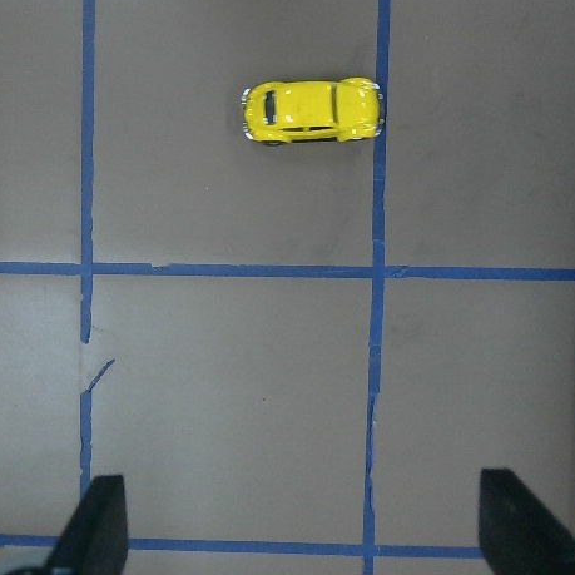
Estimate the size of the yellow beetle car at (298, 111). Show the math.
Physical size ≈ 11.2 cm
Edge pixels: (245, 114), (384, 108)
Apparent size = √((384 − 245)² + (114 − 108)²) = 139 px
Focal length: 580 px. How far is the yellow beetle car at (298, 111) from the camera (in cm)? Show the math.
Distance = focal length × physical size / apparent size = 580 × 11.2 / 139 = 46.7 cm
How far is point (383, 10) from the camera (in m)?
0.478
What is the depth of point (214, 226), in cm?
49.1
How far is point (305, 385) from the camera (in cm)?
49.6
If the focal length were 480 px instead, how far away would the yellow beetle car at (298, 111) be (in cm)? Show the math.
Distance = focal length × physical size / apparent size = 480 × 11.2 / 139 = 38.7 cm
